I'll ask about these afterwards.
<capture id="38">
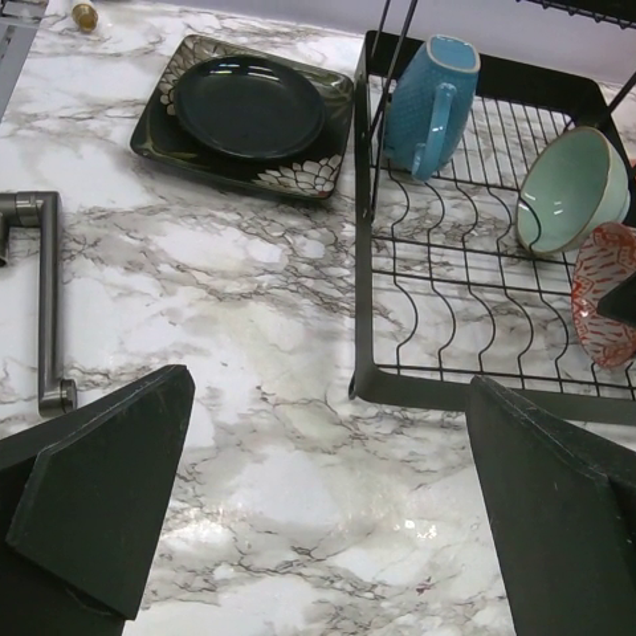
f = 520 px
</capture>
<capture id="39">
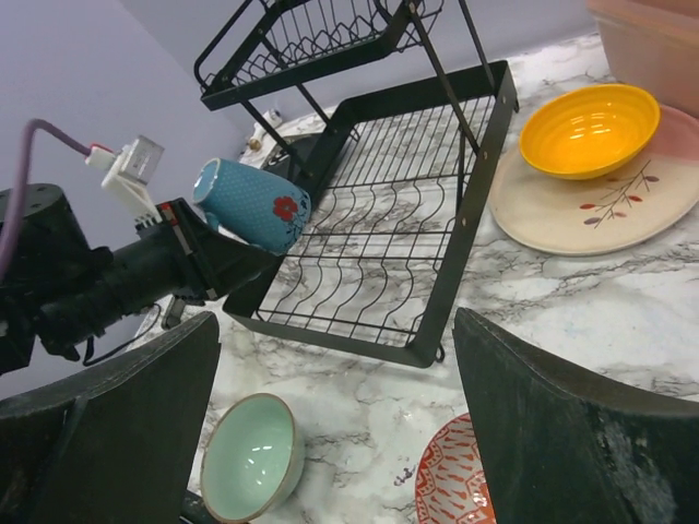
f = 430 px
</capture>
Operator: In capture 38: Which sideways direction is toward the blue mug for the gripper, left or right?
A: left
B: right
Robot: B
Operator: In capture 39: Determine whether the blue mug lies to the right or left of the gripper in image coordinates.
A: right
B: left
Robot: B
